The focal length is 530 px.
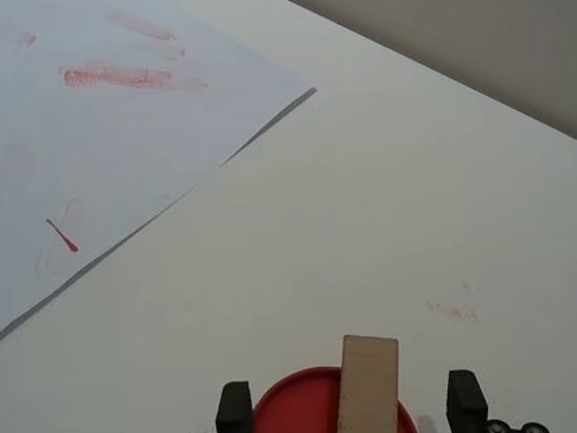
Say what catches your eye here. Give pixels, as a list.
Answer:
- stamp [367,417]

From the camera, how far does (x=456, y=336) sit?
0.239 meters

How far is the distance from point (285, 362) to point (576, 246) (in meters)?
0.187

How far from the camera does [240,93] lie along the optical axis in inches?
12.47

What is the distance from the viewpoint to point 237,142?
0.293 metres

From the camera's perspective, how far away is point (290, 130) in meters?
0.305

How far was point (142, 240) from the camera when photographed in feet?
0.804

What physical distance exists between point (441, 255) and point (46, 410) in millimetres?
189

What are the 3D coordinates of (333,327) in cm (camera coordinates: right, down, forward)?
(2.0, 4.9, 23.3)

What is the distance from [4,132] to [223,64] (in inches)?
4.91

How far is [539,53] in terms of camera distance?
35.5 centimetres

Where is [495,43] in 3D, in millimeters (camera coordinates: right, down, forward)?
(143, -120, 364)

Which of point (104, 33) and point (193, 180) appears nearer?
point (193, 180)

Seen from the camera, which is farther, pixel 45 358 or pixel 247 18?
pixel 247 18

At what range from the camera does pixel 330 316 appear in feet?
0.774

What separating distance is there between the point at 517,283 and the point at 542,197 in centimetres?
7.4

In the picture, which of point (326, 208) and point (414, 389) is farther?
point (326, 208)

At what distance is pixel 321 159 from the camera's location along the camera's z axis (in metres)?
0.295
